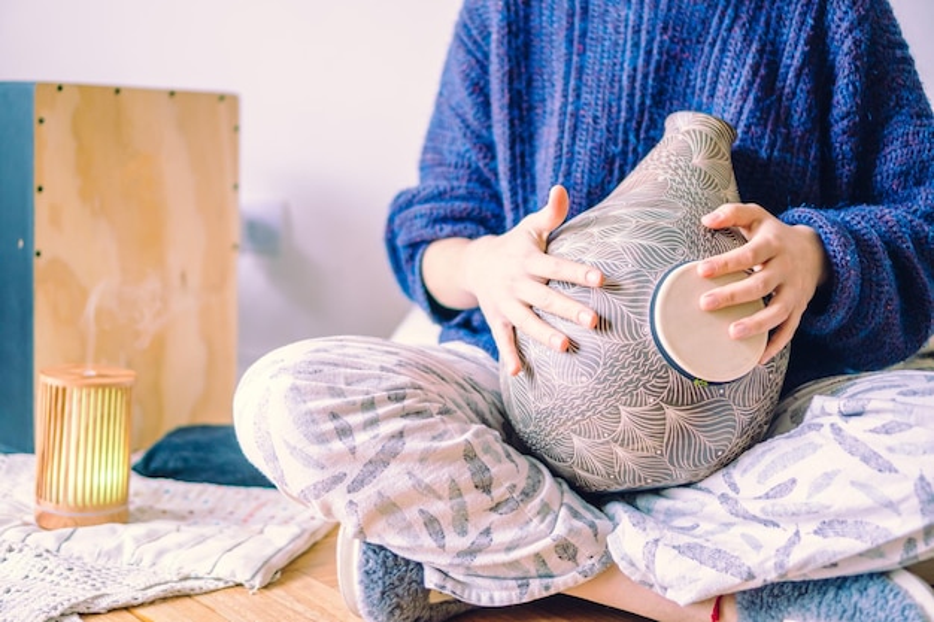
What's the camera depth reading for the clay udu drum at (648, 333) in cm? Roughly 144 cm.
camera to the wooden diffuser lamp at (82, 446) distance pls
(in cm) 179 cm or so.
Say whether point (3, 252) sits closer to the lens than point (885, 279) does. (Y/N) N
Under 470 cm from the camera, point (169, 151)? (Y/N) Y
What's the camera's distance to point (464, 494) in cm? Point (464, 494) sits about 150 cm away.
